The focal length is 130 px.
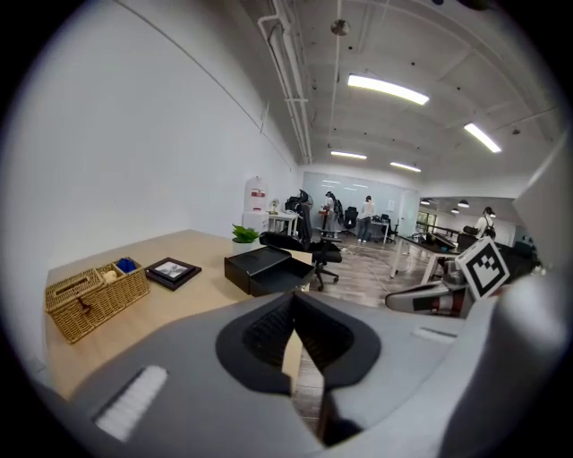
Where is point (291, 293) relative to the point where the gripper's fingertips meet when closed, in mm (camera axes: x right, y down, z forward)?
(-6, 2, -5)

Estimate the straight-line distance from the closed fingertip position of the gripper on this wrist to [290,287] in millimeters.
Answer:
383

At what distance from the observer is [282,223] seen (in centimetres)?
382.4

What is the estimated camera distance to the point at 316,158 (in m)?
4.664

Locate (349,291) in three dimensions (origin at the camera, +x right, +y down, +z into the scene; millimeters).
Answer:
(814, 864, 1626)

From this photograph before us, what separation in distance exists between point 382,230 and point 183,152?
17.769 ft

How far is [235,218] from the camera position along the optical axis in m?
1.654

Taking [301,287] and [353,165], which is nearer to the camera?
[301,287]

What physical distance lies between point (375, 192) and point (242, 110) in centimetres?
483.1

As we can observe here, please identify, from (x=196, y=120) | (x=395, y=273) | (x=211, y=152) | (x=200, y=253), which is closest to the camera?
(x=200, y=253)

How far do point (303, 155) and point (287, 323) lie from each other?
478.4cm

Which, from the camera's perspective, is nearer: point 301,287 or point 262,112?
point 301,287

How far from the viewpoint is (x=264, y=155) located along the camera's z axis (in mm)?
2146

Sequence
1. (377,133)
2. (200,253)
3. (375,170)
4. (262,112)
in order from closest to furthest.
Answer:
1. (200,253)
2. (262,112)
3. (377,133)
4. (375,170)

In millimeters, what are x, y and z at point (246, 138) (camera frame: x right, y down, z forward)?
(-559, -1176, 1537)

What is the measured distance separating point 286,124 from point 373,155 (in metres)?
3.307

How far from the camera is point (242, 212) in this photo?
1.782 meters

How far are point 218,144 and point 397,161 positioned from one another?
18.341 ft

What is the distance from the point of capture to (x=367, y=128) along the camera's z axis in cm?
324.8

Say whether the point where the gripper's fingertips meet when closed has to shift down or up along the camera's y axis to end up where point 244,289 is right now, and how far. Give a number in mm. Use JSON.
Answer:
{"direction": "down", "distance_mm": 147}

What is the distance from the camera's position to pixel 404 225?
4.171 metres

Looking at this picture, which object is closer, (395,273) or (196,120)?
(196,120)

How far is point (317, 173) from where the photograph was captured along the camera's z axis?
475.1cm

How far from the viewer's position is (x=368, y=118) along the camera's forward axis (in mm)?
2795

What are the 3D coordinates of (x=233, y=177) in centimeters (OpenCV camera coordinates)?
(-65.9, -58.8, 146.4)

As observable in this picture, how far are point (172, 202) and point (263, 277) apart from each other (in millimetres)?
896

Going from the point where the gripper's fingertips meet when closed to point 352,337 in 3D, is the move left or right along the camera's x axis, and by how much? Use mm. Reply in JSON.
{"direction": "right", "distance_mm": 20}
